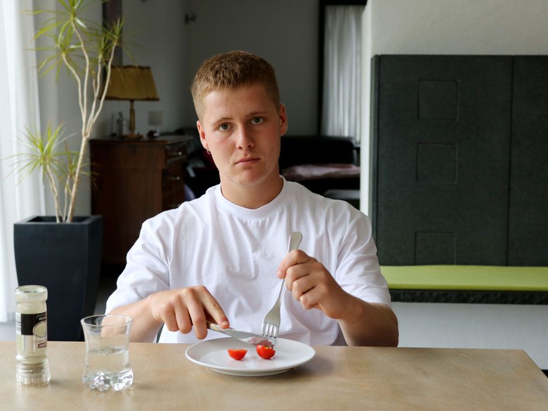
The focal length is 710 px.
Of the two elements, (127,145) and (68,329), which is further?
(127,145)

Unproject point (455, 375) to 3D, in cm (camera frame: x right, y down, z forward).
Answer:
(29, 27, 115)

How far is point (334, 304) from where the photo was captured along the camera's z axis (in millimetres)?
1311

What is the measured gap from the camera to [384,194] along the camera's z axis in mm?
3037

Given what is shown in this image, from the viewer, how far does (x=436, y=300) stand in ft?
8.95

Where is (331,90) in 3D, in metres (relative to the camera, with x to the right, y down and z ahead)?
(0.78, -1.55, 9.60)

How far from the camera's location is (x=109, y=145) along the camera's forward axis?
501 cm

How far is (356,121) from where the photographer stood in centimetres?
967

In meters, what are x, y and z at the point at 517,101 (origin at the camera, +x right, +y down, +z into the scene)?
(1.00, -0.43, 2.95)

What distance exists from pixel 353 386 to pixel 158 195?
4096 mm

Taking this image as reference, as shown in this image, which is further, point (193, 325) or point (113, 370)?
point (193, 325)

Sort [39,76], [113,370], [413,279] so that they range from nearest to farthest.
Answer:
[113,370] < [413,279] < [39,76]

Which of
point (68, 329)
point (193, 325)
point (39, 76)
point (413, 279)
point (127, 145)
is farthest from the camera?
point (127, 145)

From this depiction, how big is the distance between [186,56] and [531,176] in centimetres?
706

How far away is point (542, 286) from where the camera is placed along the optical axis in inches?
105

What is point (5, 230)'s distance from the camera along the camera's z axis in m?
3.71

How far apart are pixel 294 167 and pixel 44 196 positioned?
4.65 metres

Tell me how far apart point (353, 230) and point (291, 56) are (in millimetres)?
8323

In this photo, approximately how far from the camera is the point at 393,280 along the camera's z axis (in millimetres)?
2777

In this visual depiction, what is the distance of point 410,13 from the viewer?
9.90 feet

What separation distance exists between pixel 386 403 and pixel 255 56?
0.89 m

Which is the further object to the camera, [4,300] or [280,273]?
[4,300]

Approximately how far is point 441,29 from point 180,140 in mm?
2983
